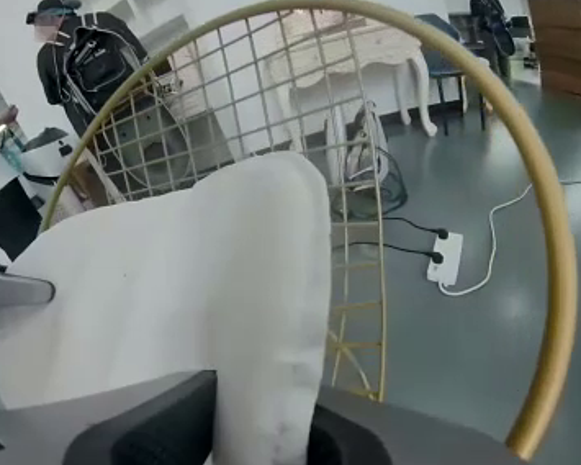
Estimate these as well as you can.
Measured from the camera, the surface at x=380, y=117 is 74.8 in away.
Measured from the camera, the surface at x=378, y=151 is 43.7 in away.
Measured from the camera, the surface at x=452, y=262 is 29.7 in away.
Measured from the camera, the surface at x=369, y=325 is 27.0 in away.
Measured from the camera, the surface at x=89, y=115 is 33.3 in away.
Measured from the camera, the surface at x=362, y=194 is 47.2 in away.
In the real scene, the surface at x=380, y=117 and the surface at x=89, y=115 are separated by 76.7 in, point to point.
From where the picture was taken, the surface at x=396, y=336 is about 25.0 in away.
